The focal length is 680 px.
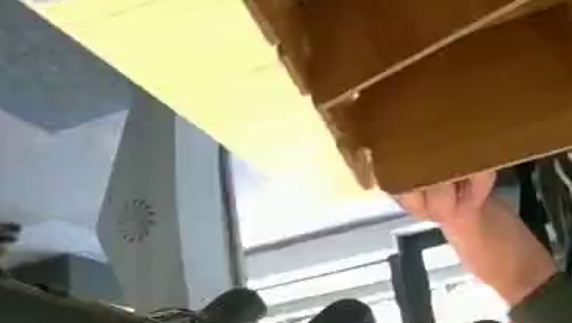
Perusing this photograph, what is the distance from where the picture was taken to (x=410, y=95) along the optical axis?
0.948 ft

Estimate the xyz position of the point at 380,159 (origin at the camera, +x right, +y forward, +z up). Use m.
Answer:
(0.041, 0.288, 0.001)

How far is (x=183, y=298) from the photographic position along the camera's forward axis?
131.3cm

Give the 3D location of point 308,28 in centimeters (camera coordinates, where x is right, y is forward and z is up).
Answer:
(0.9, 26.3, 5.1)

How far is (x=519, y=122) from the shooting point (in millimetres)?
264

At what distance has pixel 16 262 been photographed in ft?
10.75

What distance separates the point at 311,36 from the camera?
0.855 ft

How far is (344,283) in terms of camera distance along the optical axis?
3.50 meters

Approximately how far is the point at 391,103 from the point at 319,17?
2.13 inches

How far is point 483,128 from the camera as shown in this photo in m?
0.27

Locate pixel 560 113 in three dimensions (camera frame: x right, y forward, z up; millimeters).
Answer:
(108, 258, 19)

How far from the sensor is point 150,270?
4.501 feet

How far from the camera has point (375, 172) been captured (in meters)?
0.29
